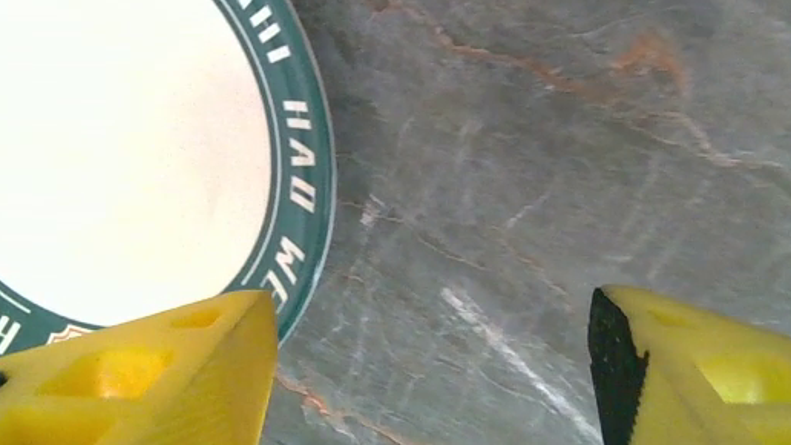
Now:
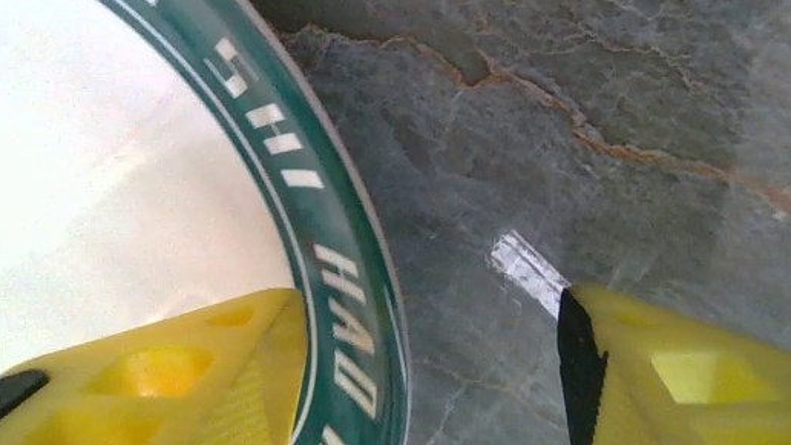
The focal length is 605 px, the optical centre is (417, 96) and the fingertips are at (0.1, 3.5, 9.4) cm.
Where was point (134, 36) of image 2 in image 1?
out of view
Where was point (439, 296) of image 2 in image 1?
[361, 153]
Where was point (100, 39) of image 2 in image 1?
out of view
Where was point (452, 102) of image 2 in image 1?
[368, 22]
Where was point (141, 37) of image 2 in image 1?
out of view
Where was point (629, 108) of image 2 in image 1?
[465, 23]
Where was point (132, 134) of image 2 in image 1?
[172, 44]
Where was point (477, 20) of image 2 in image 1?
out of view
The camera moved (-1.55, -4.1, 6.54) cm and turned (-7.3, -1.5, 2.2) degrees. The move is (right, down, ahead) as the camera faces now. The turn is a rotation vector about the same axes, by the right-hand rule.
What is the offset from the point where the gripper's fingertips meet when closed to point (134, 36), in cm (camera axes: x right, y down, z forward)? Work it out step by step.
Match in image 1: out of view, so can't triangulate
Depth by eye ~ 9.6 cm
Right of the camera = (x - centre x) * depth / focal length = (134 - 417) * 9.6 / 605 = -4.5 cm
Down from the camera = (y - centre y) * depth / focal length = (36 - 96) * 9.6 / 605 = -1.0 cm
From the fingertips = (right, down, depth) - fingertips = (-4.5, -1.0, 9.6) - (0.1, 3.5, 9.4) = (-4.6, -4.5, 0.2) cm
Would the fingertips close on that exact spot? no
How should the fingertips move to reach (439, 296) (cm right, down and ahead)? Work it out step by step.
Match in image 1: (361, 153)
Lens distortion: small
With the camera's turn undone = (361, 153) rotated by (7.3, 1.5, -2.2) degrees = (378, 78)
Disparity in y = 78 - 296 = -218 px
Pixels from centre = 78 - 96 = -18 px
Depth = (focal length * move down - pixels from centre * move ahead) / disparity = (605 * (-4.1) - (-18) * 6.54) / (-218) = (-2480.5 - (-117.72)) / (-218) = -2362.78 / (-218) = 10.8 cm
Right of the camera = (x - centre x) * depth / focal length = (439 - 417) * 10.8 / 605 = 0.4 cm
Down from the camera = (y - centre y) * depth / focal length = (296 - 96) * 10.8 / 605 = 3.6 cm
From the fingertips = (right, down, depth) - fingertips = (0.4, 3.6, 10.8) - (0.1, 3.5, 9.4) = (0.3, 0.1, 1.4) cm
Would the fingertips close on that exact spot? maybe
